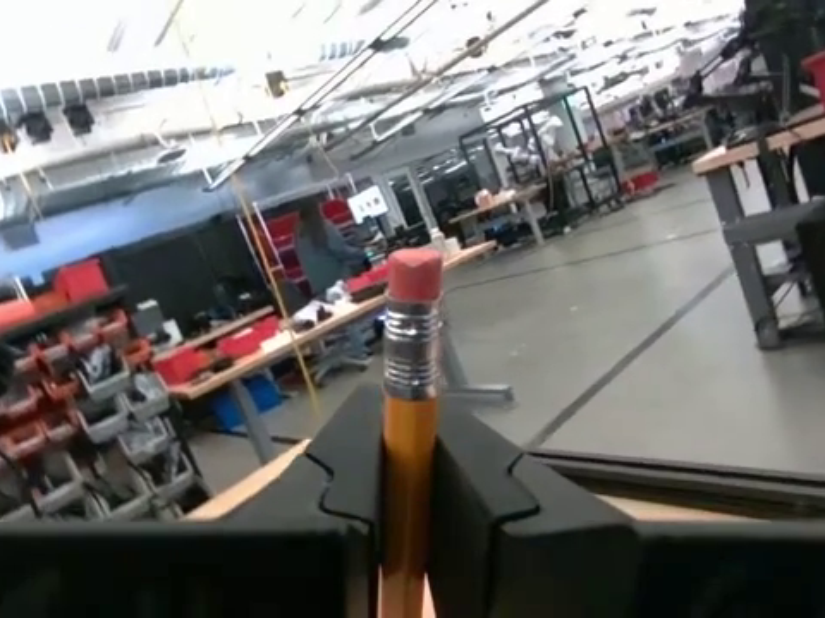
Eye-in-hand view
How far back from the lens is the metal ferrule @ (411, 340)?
approx. 7 centimetres
